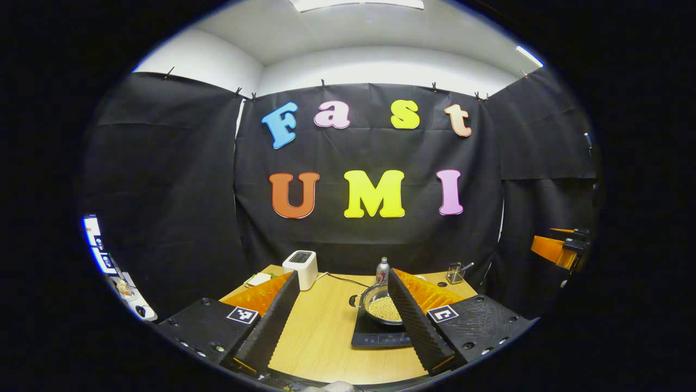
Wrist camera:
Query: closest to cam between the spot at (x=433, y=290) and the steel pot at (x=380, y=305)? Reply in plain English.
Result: Of the spot at (x=433, y=290) and the steel pot at (x=380, y=305), the lower depth value goes to the spot at (x=433, y=290).
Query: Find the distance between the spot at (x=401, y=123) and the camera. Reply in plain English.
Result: The distance from the camera to the spot at (x=401, y=123) is 0.883 m.
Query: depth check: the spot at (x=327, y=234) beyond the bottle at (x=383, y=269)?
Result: yes
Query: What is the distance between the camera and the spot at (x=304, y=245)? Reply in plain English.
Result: Measured from the camera, the spot at (x=304, y=245) is 0.935 m away.
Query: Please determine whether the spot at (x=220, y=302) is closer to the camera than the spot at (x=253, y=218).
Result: yes
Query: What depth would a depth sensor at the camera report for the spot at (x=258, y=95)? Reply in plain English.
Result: From the lens, the spot at (x=258, y=95) is about 1.028 m away.
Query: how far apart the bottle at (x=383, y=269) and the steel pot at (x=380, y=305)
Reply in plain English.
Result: A string stretched from the bottle at (x=383, y=269) to the steel pot at (x=380, y=305) would measure 0.273 m.
